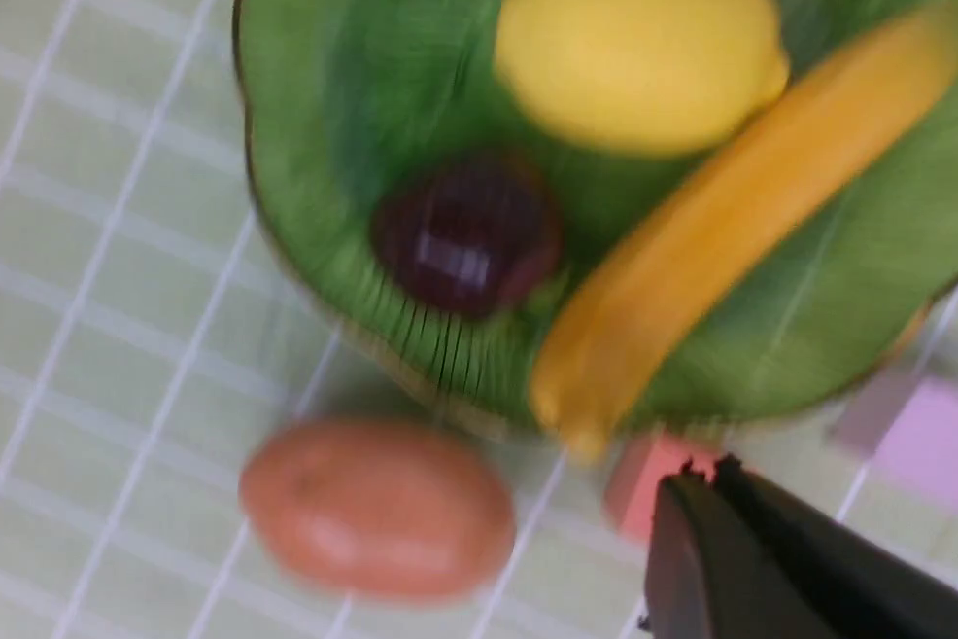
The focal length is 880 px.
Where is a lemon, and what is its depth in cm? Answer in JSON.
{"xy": [641, 56], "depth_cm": 27.5}
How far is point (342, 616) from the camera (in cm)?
33.3
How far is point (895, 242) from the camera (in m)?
0.29
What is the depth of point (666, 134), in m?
0.28
